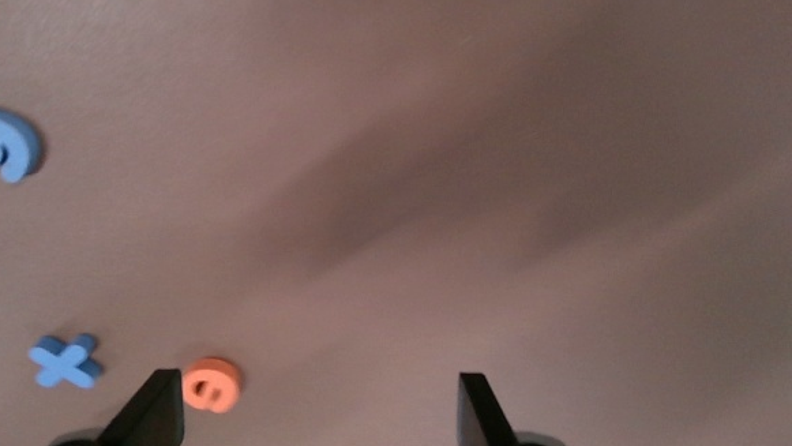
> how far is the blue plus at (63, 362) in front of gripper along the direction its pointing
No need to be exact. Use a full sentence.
In the pointing direction, the distance still to close between the jaws and the blue plus at (63, 362) is 7 cm.
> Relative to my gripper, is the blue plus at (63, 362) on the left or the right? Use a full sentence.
Relative to the end effector, the blue plus at (63, 362) falls on the left.
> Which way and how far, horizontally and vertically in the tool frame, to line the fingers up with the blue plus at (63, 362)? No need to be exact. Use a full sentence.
To line the gripper up with the blue plus at (63, 362) in its own frame, it should move 12 cm left and 2 cm down.
